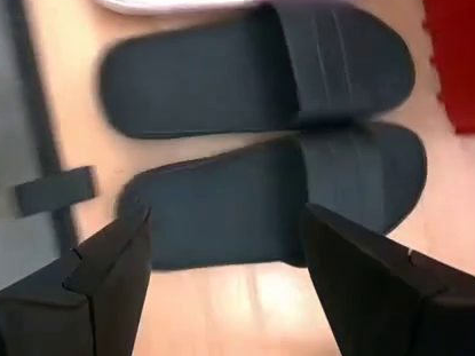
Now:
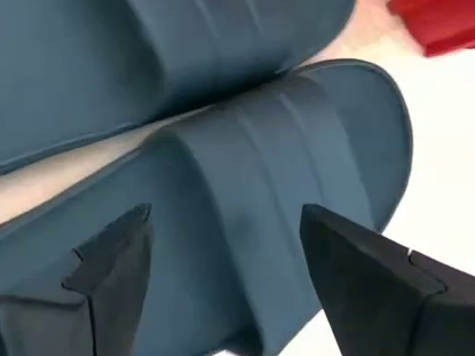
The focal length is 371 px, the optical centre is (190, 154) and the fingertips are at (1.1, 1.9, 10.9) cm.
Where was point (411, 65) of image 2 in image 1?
[442, 136]
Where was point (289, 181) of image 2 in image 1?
[343, 186]
